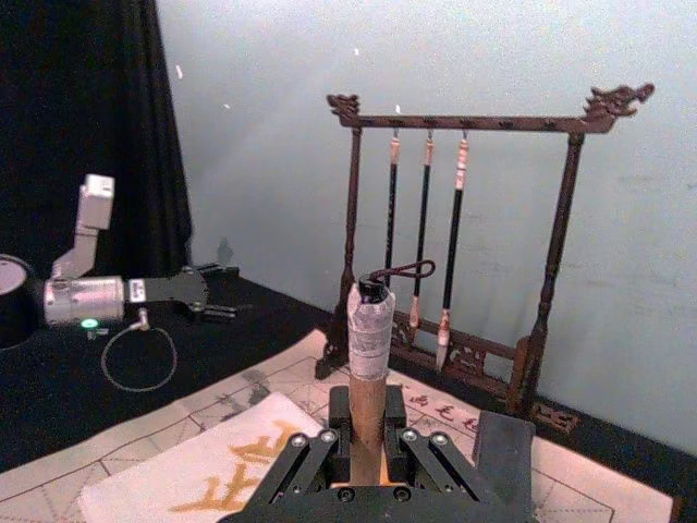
Now find how far the surface at (325, 47) is from the surface at (207, 147). (in centimeters)
40.9 centimeters
please estimate depth for the surface at (604, 339)
(in centimeters)
50.6 centimeters
Let me know the depth of the surface at (207, 147). (in centimeters)
97.4 centimeters
